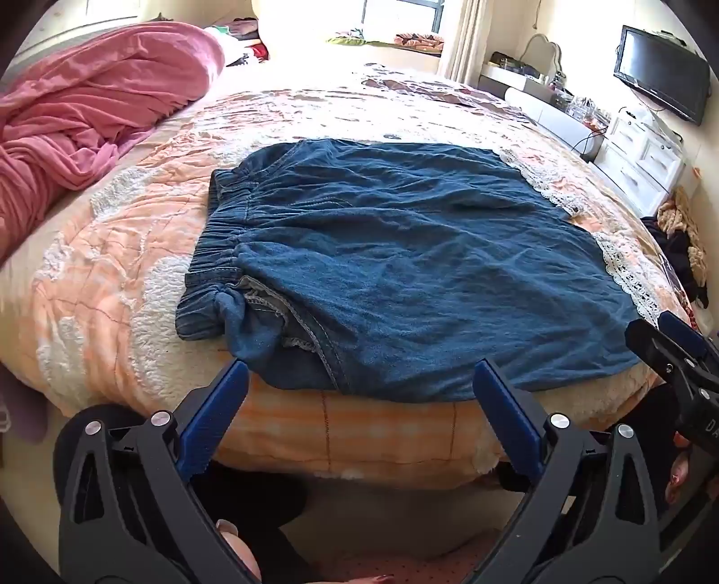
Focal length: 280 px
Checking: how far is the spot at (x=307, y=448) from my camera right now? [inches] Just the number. 5.7
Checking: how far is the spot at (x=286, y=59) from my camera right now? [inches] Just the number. 71.8
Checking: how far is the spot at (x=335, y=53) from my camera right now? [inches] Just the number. 80.1
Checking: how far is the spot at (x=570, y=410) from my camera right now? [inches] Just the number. 6.3
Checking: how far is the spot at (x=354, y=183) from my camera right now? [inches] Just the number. 11.1
